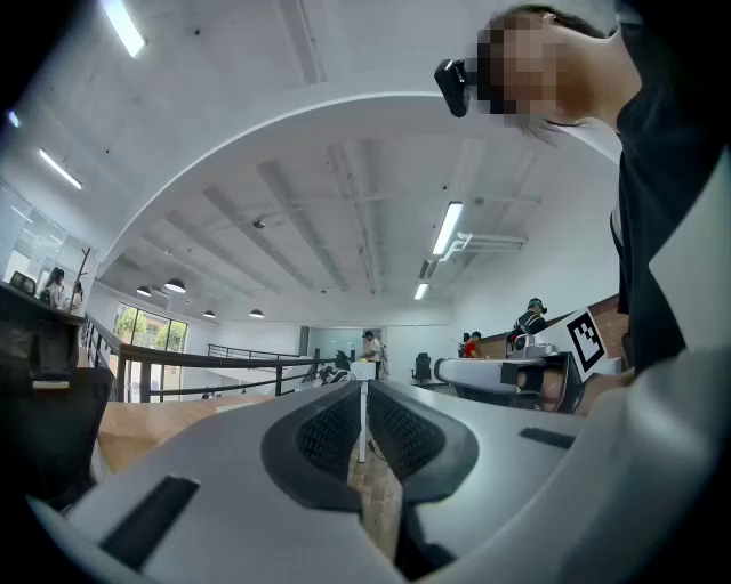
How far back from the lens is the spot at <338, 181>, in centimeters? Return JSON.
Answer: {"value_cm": 230.2}
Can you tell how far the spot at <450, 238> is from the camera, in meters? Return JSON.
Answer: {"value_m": 3.001}
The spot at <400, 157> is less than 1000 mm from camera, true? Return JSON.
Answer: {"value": false}
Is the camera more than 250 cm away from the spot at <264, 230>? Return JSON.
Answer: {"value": true}
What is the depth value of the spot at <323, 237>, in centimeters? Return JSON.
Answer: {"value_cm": 401.6}
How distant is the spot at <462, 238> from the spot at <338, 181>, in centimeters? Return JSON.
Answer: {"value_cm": 215.2}
